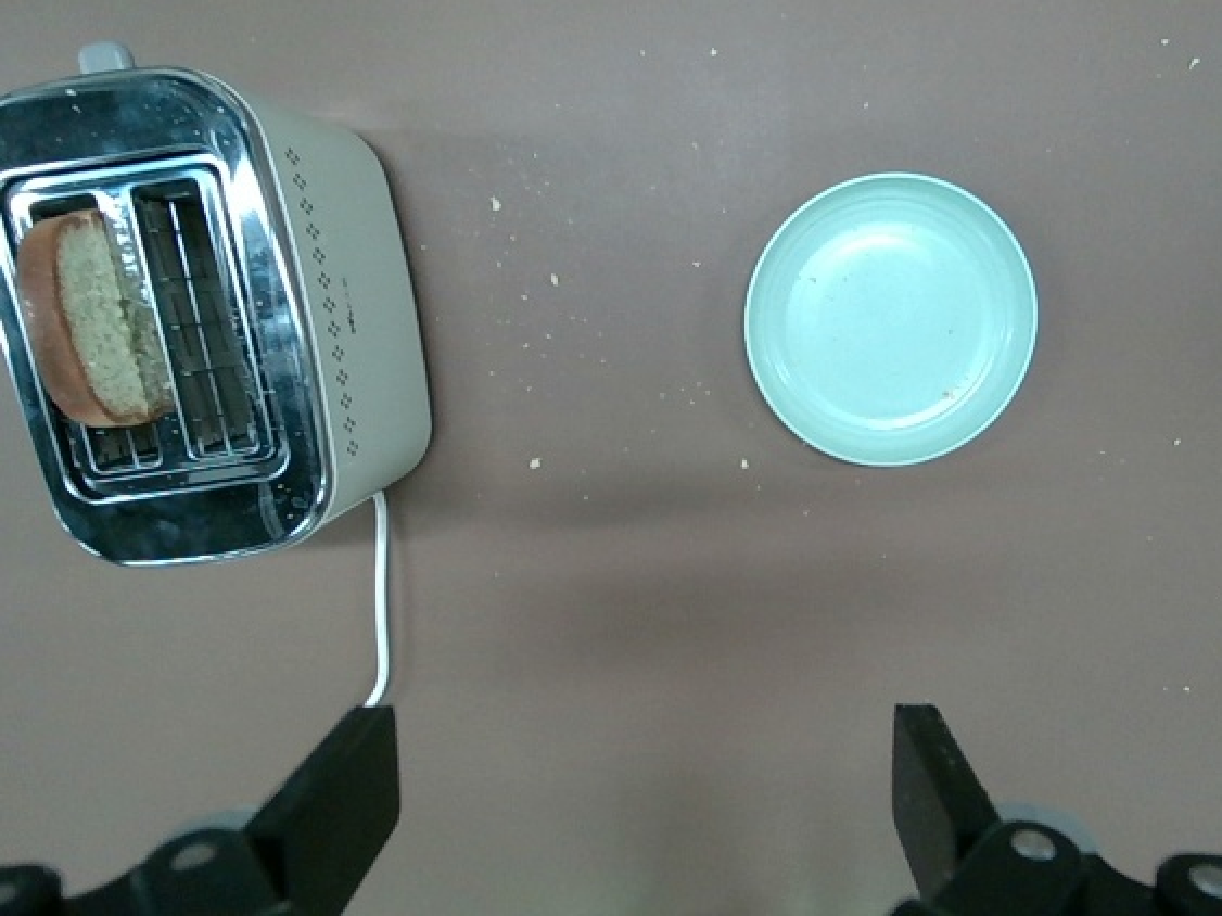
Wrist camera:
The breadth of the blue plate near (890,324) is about 0.198 m.
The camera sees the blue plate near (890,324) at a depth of 0.587 m.
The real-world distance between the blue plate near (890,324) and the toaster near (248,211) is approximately 0.398 m.
